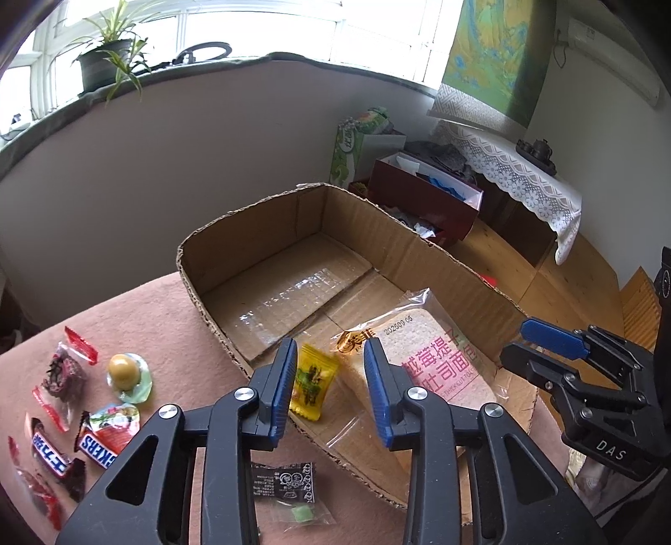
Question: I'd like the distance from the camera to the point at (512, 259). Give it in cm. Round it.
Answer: Somewhere near 79 centimeters.

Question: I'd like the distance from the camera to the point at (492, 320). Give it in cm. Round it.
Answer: Somewhere near 19 centimeters.

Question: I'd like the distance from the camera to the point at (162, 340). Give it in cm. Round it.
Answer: Somewhere near 18 centimeters.

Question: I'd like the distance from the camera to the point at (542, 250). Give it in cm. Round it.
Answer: Somewhere near 94 centimeters.

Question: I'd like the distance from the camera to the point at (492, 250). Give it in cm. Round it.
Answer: Somewhere near 80 centimeters.

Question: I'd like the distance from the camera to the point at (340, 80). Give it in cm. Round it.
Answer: Somewhere near 57 centimeters.

